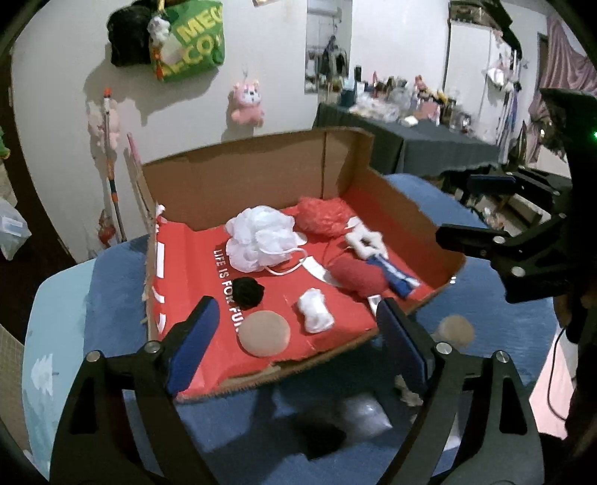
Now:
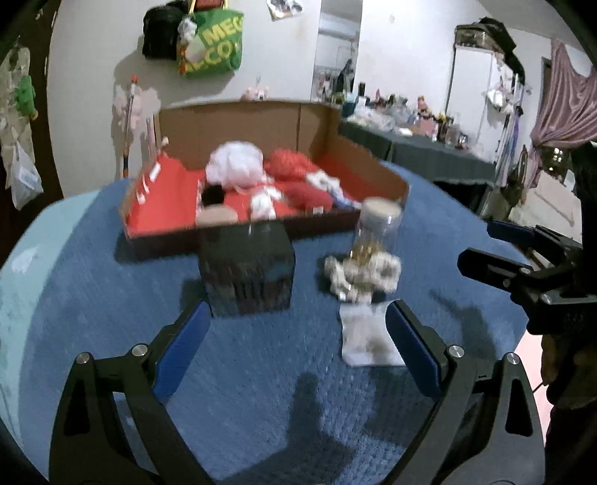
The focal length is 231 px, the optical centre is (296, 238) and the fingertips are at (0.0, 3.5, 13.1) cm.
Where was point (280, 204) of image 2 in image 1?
[325, 286]
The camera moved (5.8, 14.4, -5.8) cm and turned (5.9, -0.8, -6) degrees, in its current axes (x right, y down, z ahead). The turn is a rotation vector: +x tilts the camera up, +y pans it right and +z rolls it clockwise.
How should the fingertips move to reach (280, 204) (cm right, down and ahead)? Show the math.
Same point in image 1: (325, 286)
Lens distortion: small
Corrected for the turn = (325, 286) rotated by (-5.9, 0.8, 6) degrees = (323, 315)
Shift in y = 315 − 204 = 111 px
Pixels from centre = 315 − 238 = 77 px
Depth = (focal length × move down − pixels from centre × move ahead) ÷ shift = (231 × 14.4 − 77 × (-5.8)) ÷ 111 = (3326.4 − (-446.6)) ÷ 111 = 3773 ÷ 111 = 34.0 cm
Right of the camera = (x − centre x) × depth ÷ focal length = (280 − 296) × 34.0 ÷ 231 = -2.4 cm
Down from the camera = (y − centre y) × depth ÷ focal length = (204 − 238) × 34.0 ÷ 231 = -5.0 cm
From the fingertips = (right, down, depth) − fingertips = (-2.4, -5.0, 34.0) − (0.0, 3.5, 13.1) = (-2.4, -8.5, 20.9) cm
Between the fingers? no
